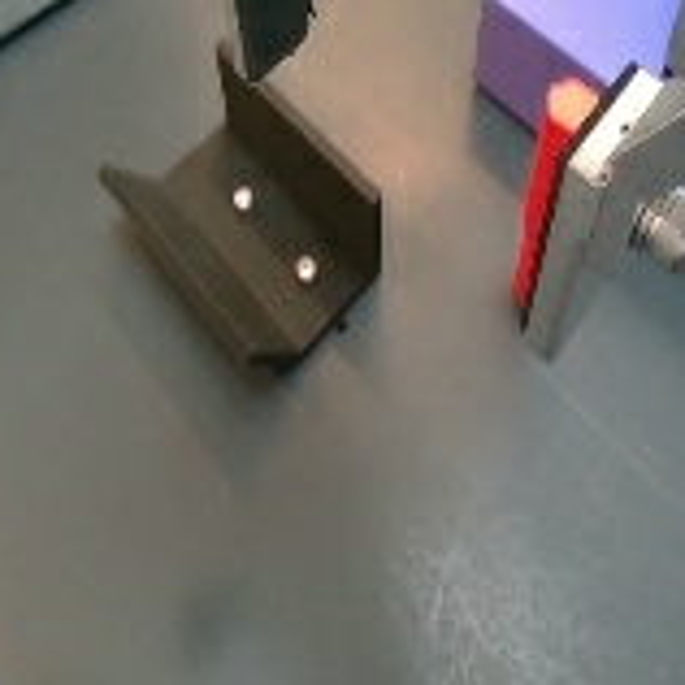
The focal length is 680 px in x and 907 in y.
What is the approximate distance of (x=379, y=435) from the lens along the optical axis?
1.048ft

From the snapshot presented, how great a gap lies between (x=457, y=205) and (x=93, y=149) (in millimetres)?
214

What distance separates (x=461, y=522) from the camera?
0.989ft

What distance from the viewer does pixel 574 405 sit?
1.057 feet

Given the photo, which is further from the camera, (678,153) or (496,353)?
(496,353)

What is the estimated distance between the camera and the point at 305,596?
0.291m

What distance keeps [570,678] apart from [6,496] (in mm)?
253

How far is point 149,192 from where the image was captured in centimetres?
35.7

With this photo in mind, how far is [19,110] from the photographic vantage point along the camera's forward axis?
411mm

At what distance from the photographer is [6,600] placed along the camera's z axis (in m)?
0.294

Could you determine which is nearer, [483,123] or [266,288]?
[266,288]

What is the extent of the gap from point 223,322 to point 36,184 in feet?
0.523

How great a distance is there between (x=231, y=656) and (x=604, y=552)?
0.163 m

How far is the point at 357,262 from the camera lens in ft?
1.154

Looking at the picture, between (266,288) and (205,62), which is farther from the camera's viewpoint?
(205,62)

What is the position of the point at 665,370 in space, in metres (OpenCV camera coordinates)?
(0.159, 0.010, 0.328)

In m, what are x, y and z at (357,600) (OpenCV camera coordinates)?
(0.007, 0.082, 0.290)
